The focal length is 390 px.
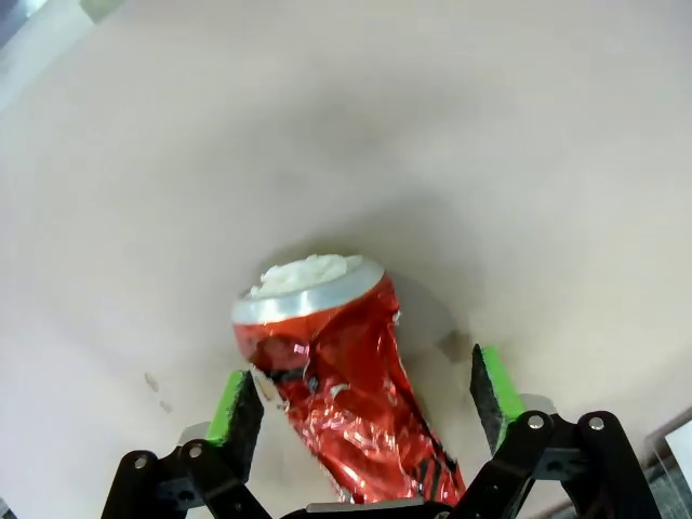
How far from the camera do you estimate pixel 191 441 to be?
10.1 cm

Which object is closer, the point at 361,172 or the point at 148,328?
the point at 361,172

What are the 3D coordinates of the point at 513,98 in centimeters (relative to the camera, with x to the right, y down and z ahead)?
(6.3, -6.3, 13.0)

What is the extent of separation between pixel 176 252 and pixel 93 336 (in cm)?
7.0

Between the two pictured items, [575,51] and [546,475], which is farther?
[575,51]

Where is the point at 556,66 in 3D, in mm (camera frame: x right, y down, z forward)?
(82, -79, 126)

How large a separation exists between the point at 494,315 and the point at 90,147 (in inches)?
7.49

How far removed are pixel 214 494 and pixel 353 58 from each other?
14.7 cm

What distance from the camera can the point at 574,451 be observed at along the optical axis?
8.4 centimetres

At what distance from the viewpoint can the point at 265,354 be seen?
0.115 m

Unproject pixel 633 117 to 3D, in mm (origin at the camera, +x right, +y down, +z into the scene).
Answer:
(121, -63, 126)

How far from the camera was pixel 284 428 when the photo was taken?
166mm

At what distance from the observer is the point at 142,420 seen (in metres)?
0.173

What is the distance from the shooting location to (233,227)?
148 millimetres

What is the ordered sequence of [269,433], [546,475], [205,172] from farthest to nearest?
[269,433] → [205,172] → [546,475]

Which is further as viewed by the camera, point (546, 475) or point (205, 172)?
point (205, 172)

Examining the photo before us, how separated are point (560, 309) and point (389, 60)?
120 mm

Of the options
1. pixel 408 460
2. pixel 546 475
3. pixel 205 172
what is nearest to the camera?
pixel 546 475

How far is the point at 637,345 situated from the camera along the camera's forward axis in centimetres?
14.7

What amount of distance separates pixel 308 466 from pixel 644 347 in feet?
0.567

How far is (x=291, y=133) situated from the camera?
0.139 m

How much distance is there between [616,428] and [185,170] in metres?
0.172

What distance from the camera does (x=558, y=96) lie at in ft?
0.421
